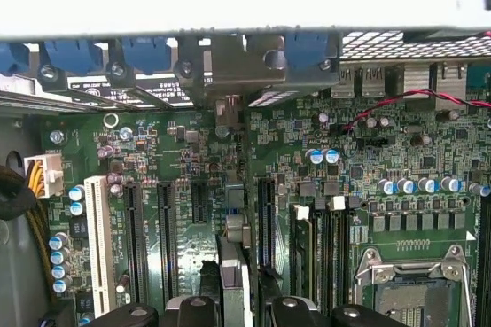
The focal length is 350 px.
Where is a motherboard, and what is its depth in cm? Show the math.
Position in the image: (362, 214)
Endpoints: (55, 246), (480, 216)
Size in the image = sqrt((480 - 55)**2 + (246 - 216)**2) = 426 px
Actual size ~ 26.9 cm
Distance from the camera = focal length * actual size / size in the image = 350 * 26.9 / 426 = 22.1 cm
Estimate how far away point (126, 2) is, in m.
0.06
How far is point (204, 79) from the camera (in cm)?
10.4
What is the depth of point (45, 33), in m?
0.06
